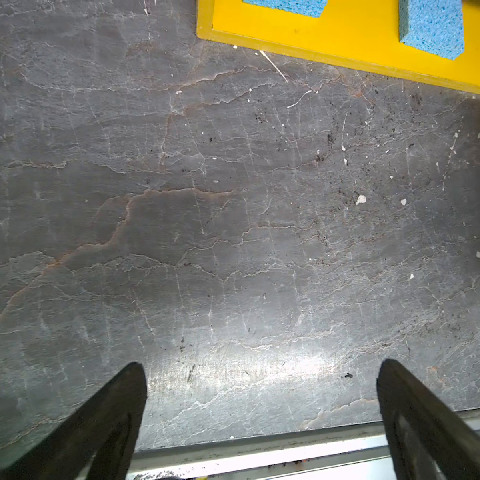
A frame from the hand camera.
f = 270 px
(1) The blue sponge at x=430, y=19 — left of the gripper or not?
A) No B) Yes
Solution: A) No
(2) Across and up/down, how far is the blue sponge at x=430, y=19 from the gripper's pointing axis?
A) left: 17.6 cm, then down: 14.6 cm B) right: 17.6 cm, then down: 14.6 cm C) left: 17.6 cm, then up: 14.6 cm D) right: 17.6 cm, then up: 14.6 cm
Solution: D) right: 17.6 cm, then up: 14.6 cm
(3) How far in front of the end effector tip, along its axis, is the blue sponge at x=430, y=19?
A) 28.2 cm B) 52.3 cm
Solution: A) 28.2 cm
